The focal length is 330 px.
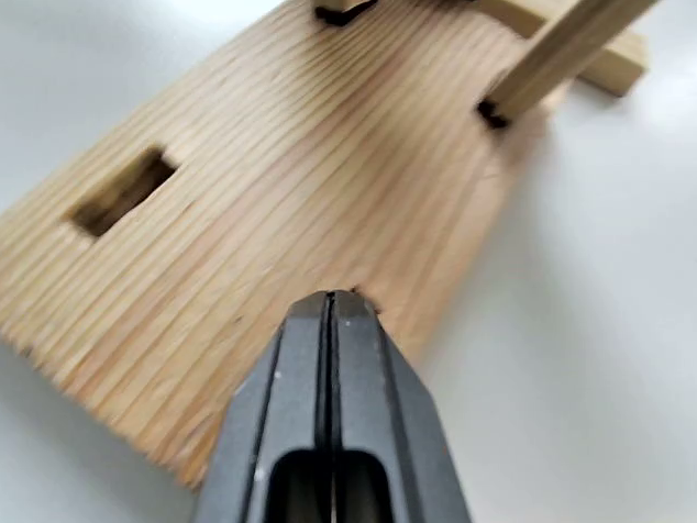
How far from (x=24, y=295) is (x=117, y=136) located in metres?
0.058

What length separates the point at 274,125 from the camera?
129mm

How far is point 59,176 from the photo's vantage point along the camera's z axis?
103 millimetres

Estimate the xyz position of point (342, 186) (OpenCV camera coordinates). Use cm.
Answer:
(-0.2, -2.7, 12.2)

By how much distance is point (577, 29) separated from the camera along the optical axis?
121 millimetres

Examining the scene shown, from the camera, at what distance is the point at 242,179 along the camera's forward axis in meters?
0.116

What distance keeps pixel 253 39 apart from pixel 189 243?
105 mm

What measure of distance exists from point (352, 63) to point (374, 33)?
0.091 feet

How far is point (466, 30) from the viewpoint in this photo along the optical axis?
192 mm

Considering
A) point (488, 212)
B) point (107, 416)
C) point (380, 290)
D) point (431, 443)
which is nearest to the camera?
point (431, 443)

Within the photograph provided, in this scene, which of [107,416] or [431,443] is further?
[107,416]

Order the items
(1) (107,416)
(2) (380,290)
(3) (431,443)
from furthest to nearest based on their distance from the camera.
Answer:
(2) (380,290)
(1) (107,416)
(3) (431,443)

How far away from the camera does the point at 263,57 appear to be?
147mm

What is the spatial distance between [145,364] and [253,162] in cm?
7.4

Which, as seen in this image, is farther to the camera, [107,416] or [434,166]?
[434,166]

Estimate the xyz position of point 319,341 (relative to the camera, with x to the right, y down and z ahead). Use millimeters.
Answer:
(-6, 17, 70)

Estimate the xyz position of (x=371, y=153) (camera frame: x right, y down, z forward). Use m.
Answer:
(0.009, -0.042, 0.133)

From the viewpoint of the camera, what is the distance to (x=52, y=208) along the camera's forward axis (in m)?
0.098

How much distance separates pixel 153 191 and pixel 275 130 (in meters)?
0.049

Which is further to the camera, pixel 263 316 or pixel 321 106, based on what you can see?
pixel 321 106

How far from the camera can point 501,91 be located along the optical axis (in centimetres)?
15.5

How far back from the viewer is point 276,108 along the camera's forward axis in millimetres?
134

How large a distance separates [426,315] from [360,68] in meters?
0.117
